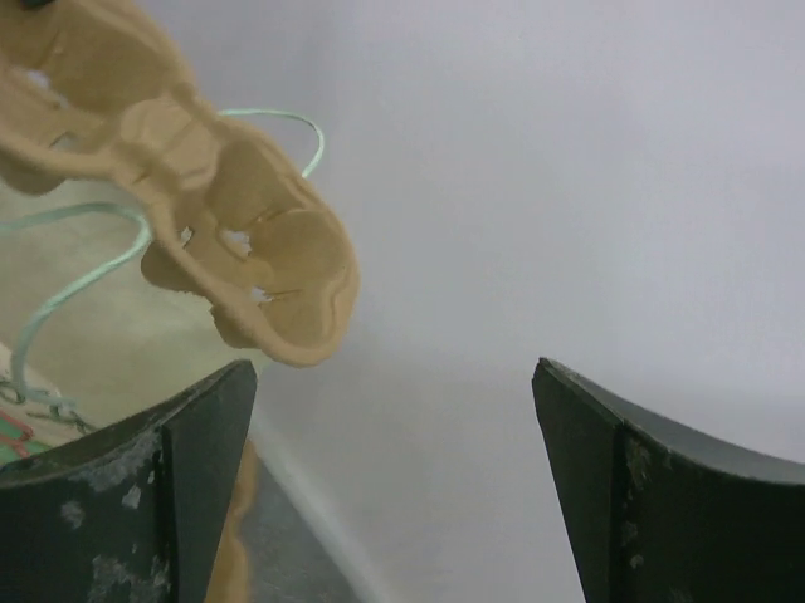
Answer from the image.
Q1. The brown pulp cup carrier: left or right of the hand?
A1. left

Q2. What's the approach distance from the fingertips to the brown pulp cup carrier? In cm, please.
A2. 11.4

